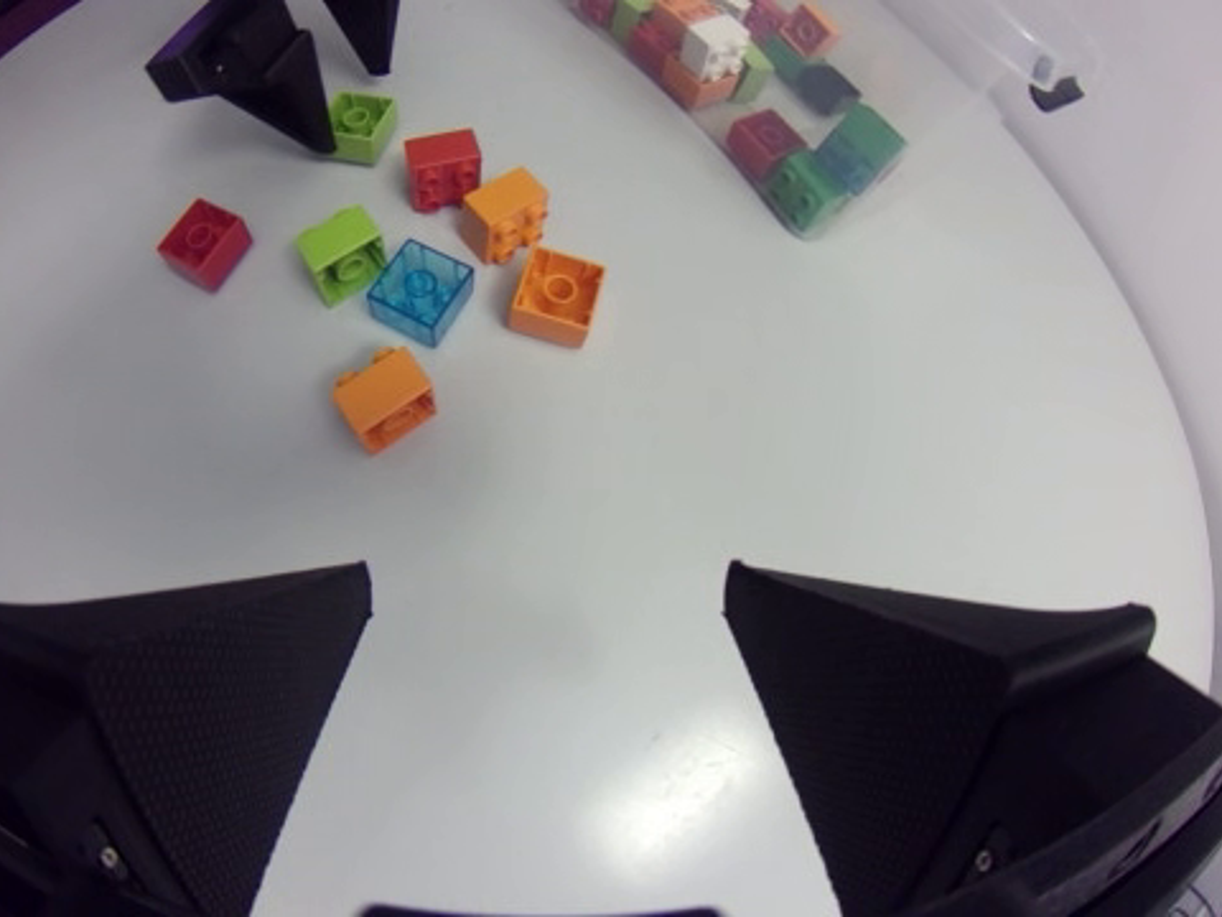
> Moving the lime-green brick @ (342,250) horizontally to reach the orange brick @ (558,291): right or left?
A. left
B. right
B
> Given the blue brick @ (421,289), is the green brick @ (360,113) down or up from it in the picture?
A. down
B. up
B
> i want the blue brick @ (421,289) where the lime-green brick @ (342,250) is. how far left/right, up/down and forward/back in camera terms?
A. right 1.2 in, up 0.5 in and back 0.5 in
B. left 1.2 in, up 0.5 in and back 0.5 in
B
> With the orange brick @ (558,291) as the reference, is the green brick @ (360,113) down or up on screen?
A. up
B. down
A
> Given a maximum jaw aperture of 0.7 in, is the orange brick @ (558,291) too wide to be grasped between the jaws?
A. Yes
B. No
A
